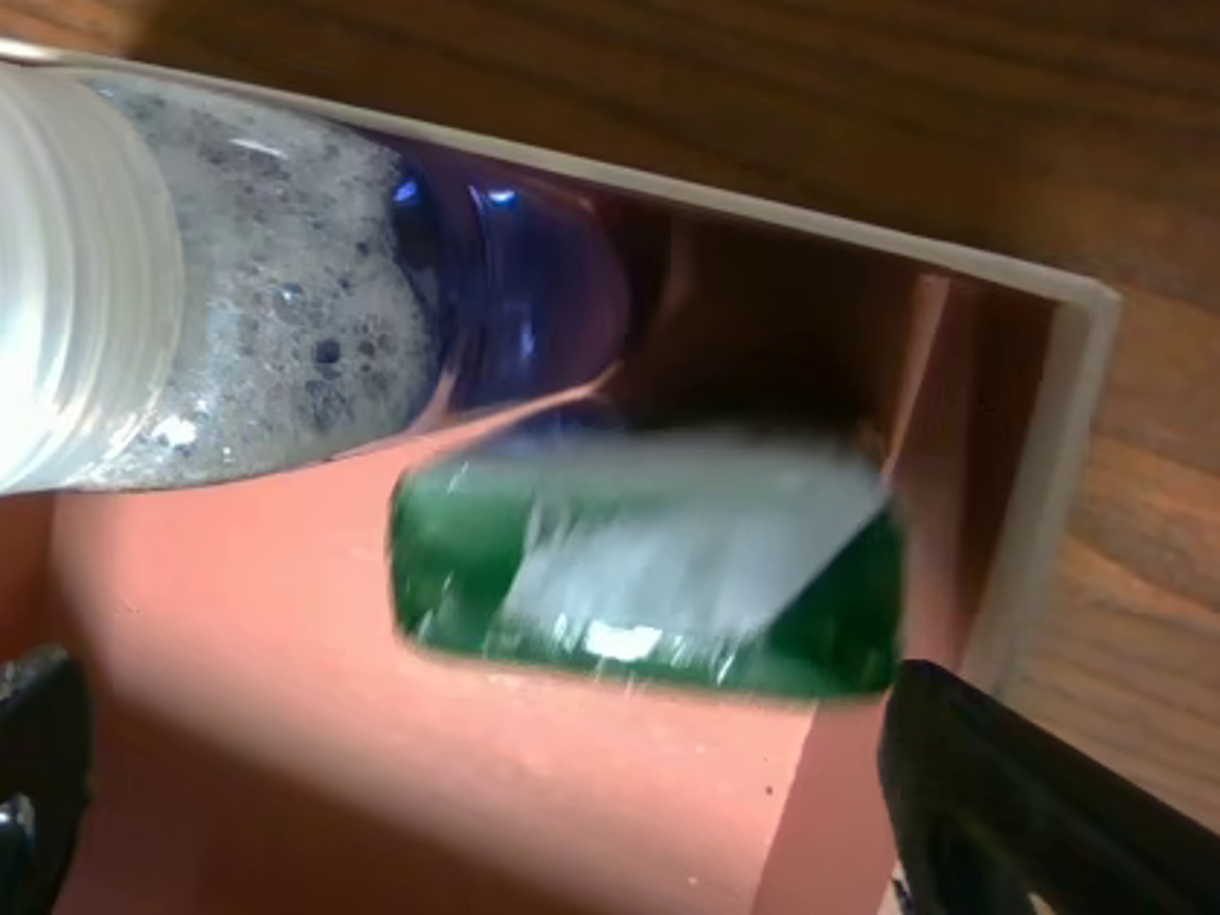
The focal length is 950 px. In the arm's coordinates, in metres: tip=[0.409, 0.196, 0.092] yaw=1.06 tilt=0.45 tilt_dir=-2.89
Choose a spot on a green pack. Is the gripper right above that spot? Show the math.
Green pack: at (646, 567)
Spot straight below the gripper: (511, 683)
Gap right in the picture ≈ 0.015 m
Gap up in the picture ≈ 0.015 m
Picture right, in the arm's axes = (cos(yaw), sin(yaw)) = (cos(1.06), sin(1.06)) = (0.489, 0.872)
Picture up, in the arm's axes = (-sin(yaw), cos(yaw)) = (-0.872, 0.489)
Move = gap right × picture right + gap up × picture up = 0.015 × (0.489, 0.872) + 0.015 × (-0.872, 0.489) = (-0.006, 0.020) m
Target = tip + move = (0.409, 0.196) + (-0.006, 0.020) = (0.403, 0.216) m
Distance to move = √((-0.006)² + 0.020²) = 0.021 m
Lined up (within 0.02 m)? 0.021 ≥ 0.02, so no
